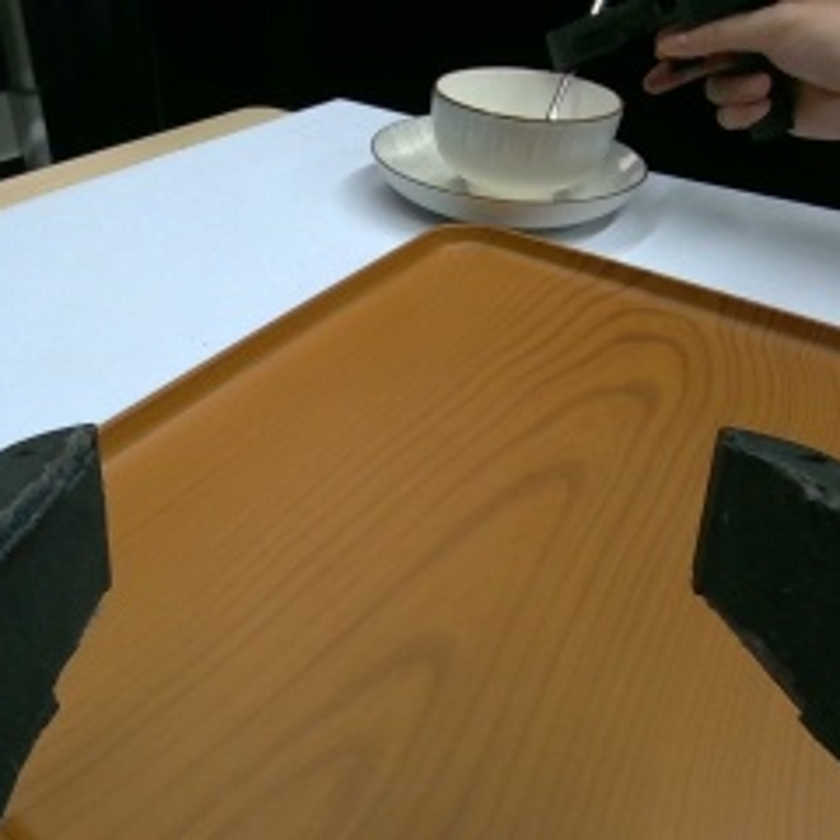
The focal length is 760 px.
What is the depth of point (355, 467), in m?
0.28
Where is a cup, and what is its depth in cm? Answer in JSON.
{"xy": [523, 155], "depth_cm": 43.7}
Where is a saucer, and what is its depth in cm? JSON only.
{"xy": [421, 176], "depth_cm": 49.1}
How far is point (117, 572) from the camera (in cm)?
24.0
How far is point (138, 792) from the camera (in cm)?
18.4
